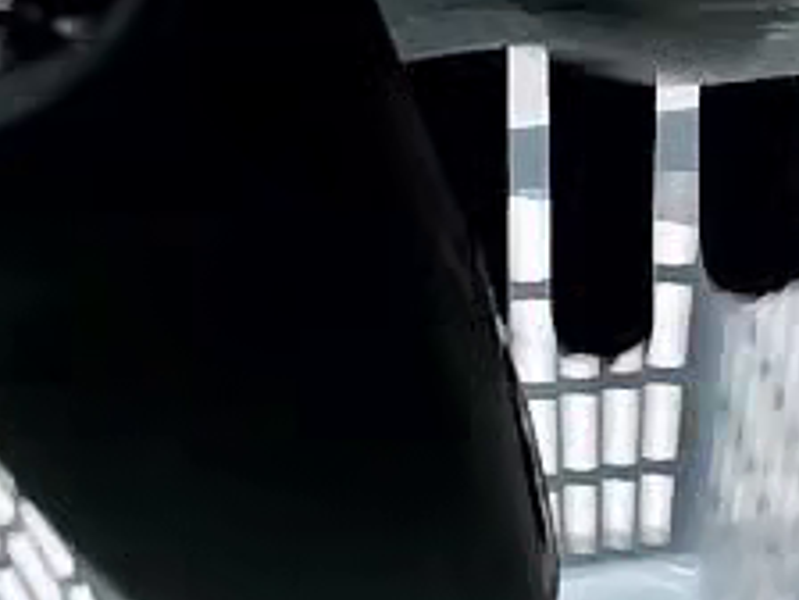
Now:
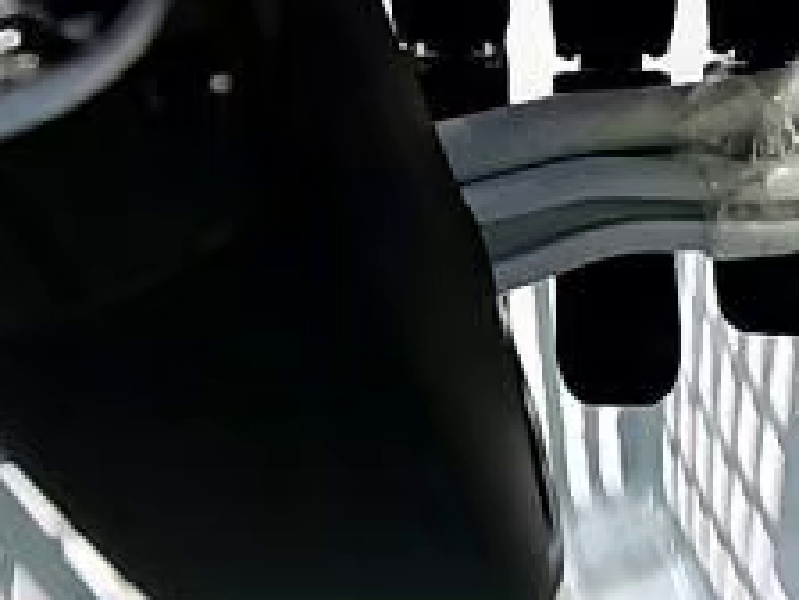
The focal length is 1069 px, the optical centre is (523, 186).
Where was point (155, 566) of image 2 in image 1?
on the gripper
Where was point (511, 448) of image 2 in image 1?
on the gripper
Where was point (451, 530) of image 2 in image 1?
on the gripper
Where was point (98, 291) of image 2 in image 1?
on the gripper
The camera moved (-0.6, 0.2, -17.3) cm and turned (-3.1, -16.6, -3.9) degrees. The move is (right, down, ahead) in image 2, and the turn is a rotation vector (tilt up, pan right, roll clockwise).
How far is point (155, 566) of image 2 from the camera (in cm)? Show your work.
Match in image 1: it moves with the camera, so can't triangulate
Estimated depth: about 7.6 cm
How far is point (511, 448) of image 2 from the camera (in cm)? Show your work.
Match in image 1: it moves with the camera, so can't triangulate
Estimated depth: about 7.6 cm
